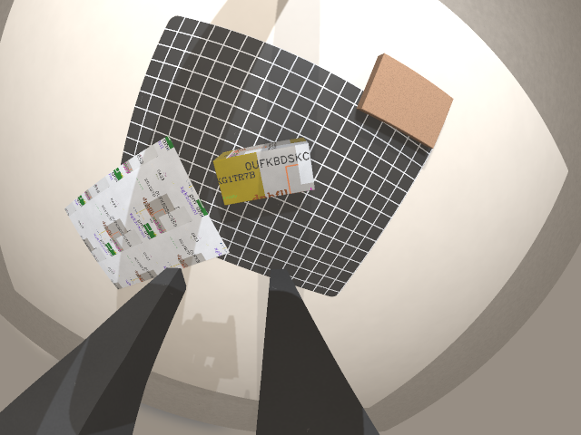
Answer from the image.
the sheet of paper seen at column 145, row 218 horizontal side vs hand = Left
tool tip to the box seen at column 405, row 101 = 12 inches
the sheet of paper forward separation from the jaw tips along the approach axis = 10 inches
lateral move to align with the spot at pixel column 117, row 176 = Left 10 inches
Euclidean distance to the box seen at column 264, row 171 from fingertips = 8 inches
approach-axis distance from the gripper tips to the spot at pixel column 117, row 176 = 10 inches
